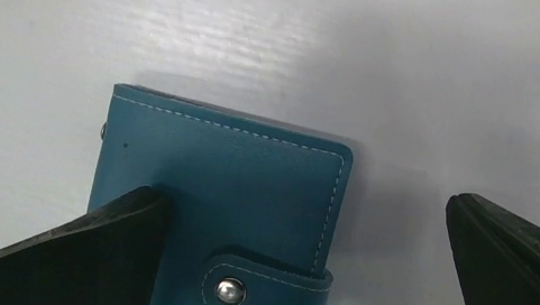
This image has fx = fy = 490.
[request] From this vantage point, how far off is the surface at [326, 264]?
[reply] ~16.2 cm
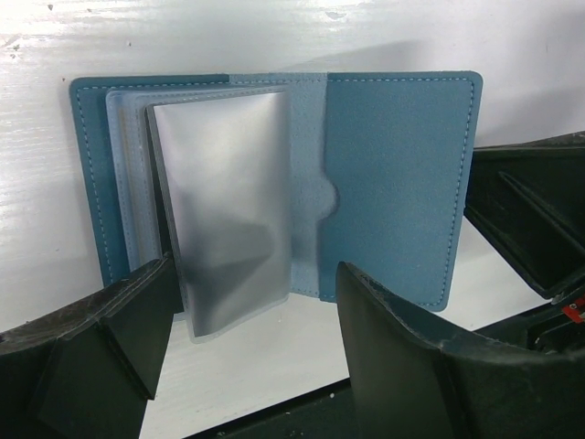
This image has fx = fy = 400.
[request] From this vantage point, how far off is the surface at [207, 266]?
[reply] ~15.3 cm
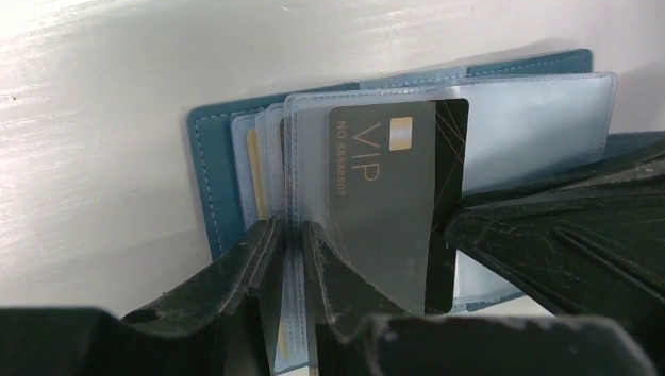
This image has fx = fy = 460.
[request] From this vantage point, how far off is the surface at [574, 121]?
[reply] ~19.5 cm
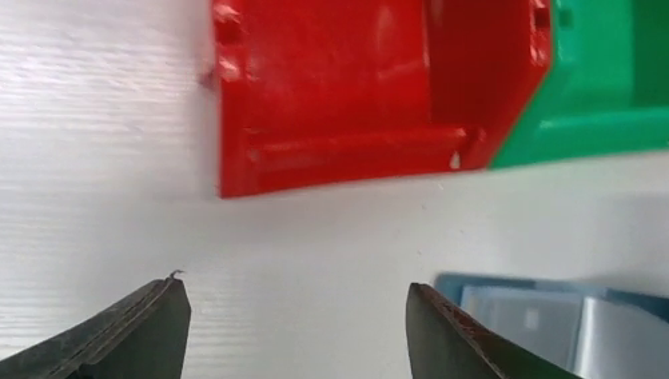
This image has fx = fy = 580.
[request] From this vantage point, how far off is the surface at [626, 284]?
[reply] ~33.3 cm
